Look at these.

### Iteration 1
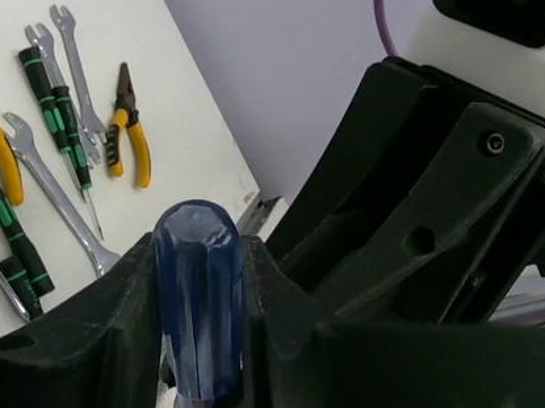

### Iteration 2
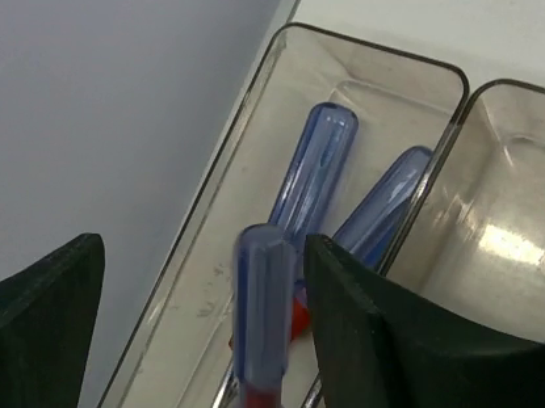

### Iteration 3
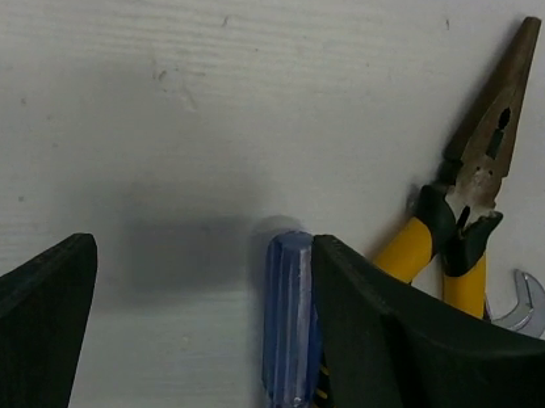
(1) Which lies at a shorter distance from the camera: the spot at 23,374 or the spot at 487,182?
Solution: Should be the spot at 23,374.
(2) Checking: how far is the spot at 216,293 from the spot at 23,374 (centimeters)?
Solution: 9.1 cm
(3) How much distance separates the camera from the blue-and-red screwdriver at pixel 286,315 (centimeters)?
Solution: The blue-and-red screwdriver at pixel 286,315 sits about 17.5 cm away.
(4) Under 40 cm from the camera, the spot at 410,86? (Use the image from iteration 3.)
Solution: yes
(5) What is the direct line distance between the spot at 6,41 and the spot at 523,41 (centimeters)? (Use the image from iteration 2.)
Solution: 21.2 cm or so.
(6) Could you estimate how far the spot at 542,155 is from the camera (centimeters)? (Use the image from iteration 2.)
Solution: 20.1 cm, roughly.
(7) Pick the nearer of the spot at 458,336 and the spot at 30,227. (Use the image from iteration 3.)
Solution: The nearer one is the spot at 458,336.
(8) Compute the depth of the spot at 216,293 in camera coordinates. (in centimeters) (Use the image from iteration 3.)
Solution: It's about 18.1 cm away.
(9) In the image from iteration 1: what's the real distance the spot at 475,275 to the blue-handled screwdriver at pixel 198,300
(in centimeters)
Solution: The distance is about 9.8 cm.
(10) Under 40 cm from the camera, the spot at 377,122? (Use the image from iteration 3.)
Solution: yes
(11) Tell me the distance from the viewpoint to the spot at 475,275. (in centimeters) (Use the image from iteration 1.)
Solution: Somewhere near 17.4 cm.
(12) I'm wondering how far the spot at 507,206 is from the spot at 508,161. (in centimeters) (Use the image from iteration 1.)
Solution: I'd say 1.4 cm.
